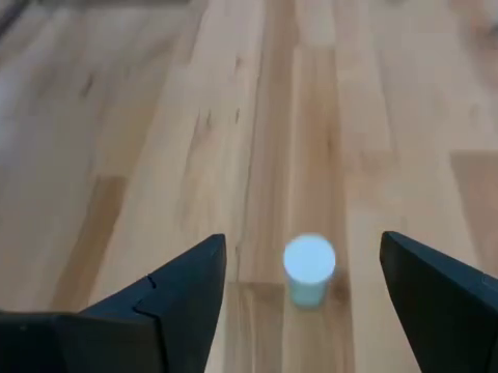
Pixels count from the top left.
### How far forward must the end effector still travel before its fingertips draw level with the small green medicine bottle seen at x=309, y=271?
About 45mm

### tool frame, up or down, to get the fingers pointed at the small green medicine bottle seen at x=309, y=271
Down

